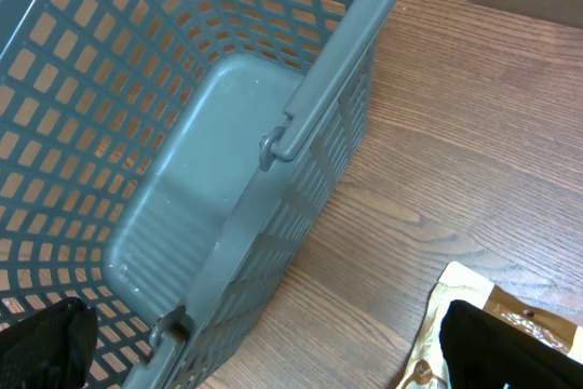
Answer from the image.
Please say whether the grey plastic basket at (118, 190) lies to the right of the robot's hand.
No.
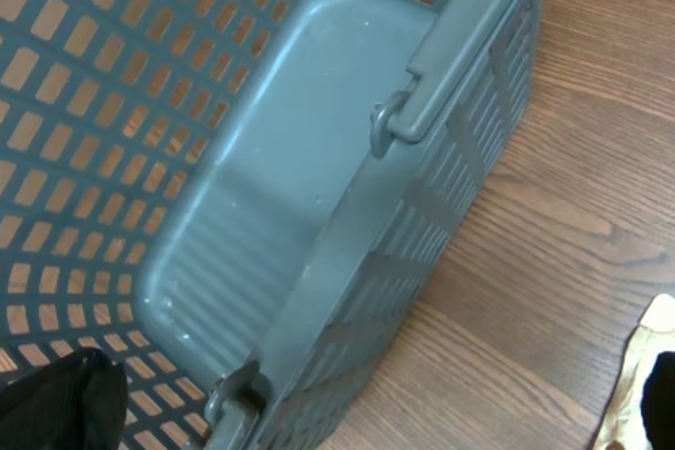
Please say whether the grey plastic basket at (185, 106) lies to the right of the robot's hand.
No.
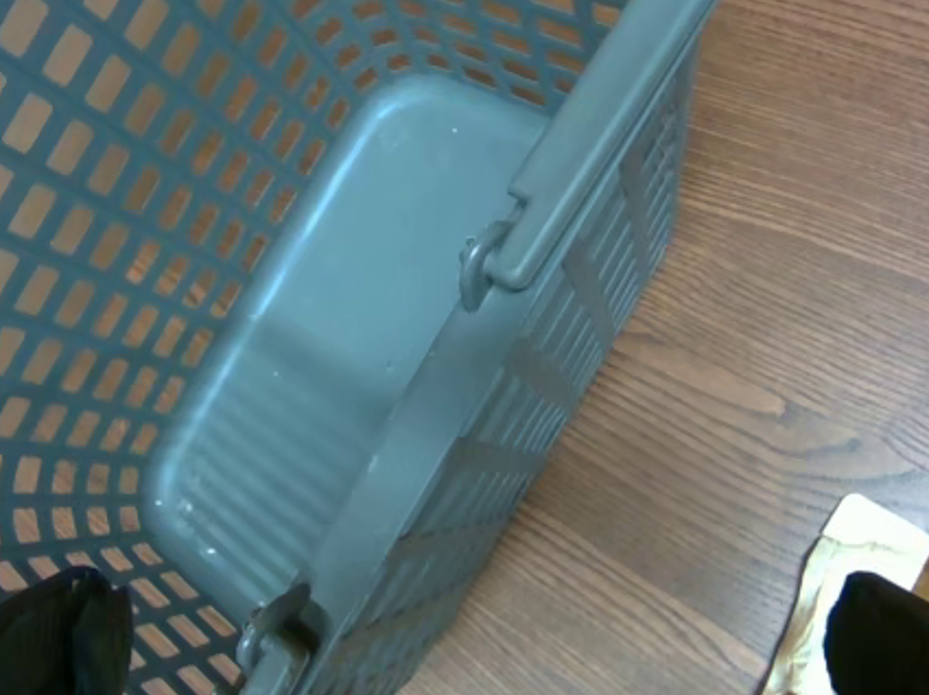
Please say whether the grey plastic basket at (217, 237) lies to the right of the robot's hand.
No.
